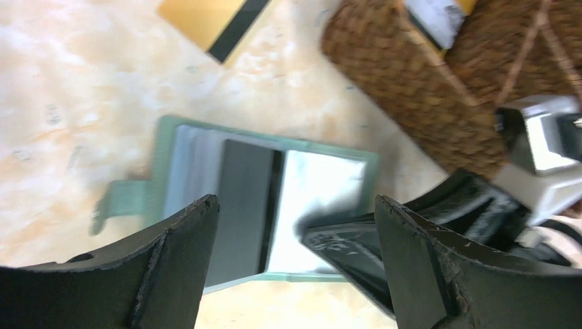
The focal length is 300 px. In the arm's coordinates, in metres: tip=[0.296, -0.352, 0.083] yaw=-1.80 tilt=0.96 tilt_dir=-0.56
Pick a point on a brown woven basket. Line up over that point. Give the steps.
Brown woven basket: at (512, 59)
Where the gripper would land: (261, 194)
Offset right in the image ≈ 0.166 m
Offset up in the image ≈ 0.095 m
Image right, in the arm's axes = (cos(yaw), sin(yaw)) = (cos(-1.80), sin(-1.80)) = (-0.227, -0.974)
Image up, in the arm's axes = (-sin(yaw), cos(yaw)) = (0.974, -0.227)
Move = offset right · image right + offset up · image up = 0.166 · (-0.227, -0.974) + 0.095 · (0.974, -0.227) = (0.055, -0.183) m
Target = tip + move = (0.296, -0.352) + (0.055, -0.183) = (0.351, -0.535) m
Length of the move = √(0.055² + (-0.183)²) = 0.191 m
Lined up before moving (within 0.02 m)? 0.191 ≥ 0.02, so no
